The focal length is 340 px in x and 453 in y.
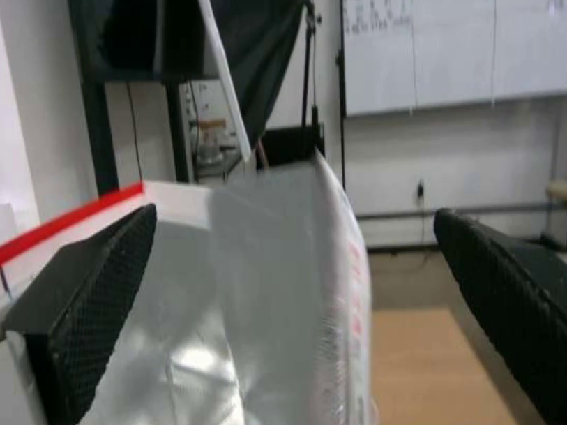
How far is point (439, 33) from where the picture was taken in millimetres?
2129

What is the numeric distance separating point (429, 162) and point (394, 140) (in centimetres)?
29.6

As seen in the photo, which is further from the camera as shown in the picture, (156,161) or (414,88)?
(414,88)

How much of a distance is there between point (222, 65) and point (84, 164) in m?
0.47

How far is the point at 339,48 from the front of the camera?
7.264ft

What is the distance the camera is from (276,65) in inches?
45.14

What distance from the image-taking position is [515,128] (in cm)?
256.3

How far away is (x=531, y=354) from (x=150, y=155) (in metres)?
1.17

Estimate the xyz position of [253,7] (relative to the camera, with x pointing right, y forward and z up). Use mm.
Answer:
(-100, 1106, 510)

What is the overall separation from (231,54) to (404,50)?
1481mm

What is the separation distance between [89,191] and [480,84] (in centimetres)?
228.4

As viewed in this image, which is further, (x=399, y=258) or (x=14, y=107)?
(x=399, y=258)

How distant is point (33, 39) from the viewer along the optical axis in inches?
27.19

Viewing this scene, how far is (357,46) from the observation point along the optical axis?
2.18m

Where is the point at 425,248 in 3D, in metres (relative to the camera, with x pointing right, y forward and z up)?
(1.131, 2.781, -0.214)

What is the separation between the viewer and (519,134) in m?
2.57

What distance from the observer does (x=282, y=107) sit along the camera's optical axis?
7.979 ft

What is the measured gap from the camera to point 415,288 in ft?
7.55

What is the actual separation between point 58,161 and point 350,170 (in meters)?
2.22

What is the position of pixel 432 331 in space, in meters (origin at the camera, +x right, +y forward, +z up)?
(0.255, 0.601, -0.153)

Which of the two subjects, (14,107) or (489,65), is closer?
(14,107)

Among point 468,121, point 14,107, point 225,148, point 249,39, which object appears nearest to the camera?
point 14,107

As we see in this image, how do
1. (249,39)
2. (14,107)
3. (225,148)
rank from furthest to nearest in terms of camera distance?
(225,148)
(249,39)
(14,107)
